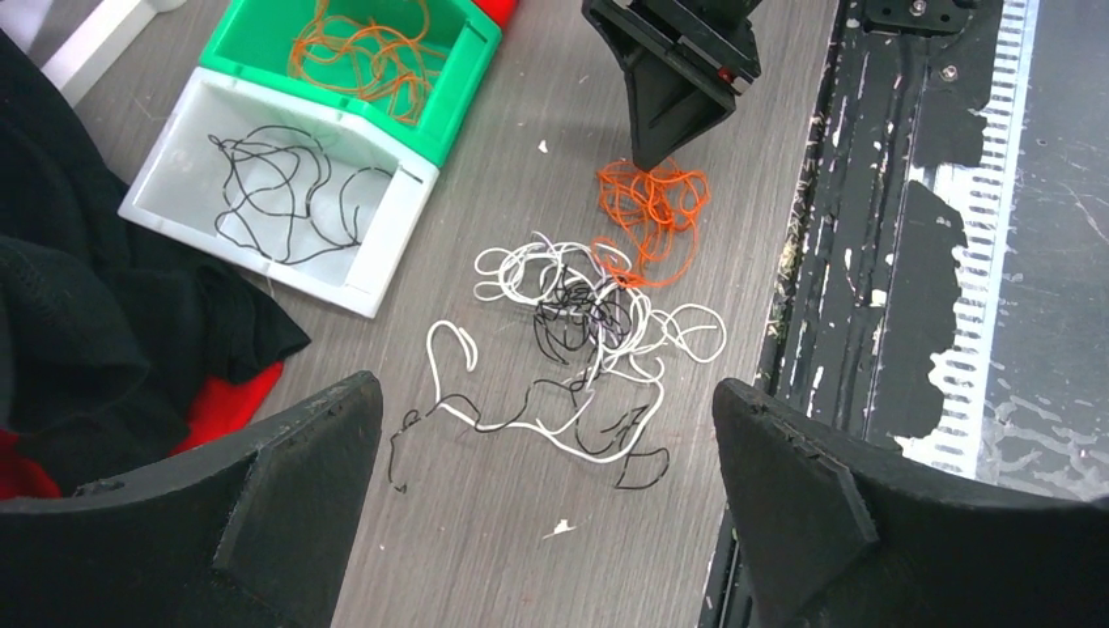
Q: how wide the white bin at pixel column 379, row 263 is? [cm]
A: approx. 12.0 centimetres
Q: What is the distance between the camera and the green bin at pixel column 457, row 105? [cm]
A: approx. 41.8 centimetres
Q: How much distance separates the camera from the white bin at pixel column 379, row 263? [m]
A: approx. 0.398 metres
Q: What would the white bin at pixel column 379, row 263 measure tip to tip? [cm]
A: approx. 18.4 centimetres
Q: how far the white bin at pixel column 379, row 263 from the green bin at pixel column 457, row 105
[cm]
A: approx. 13.1 centimetres
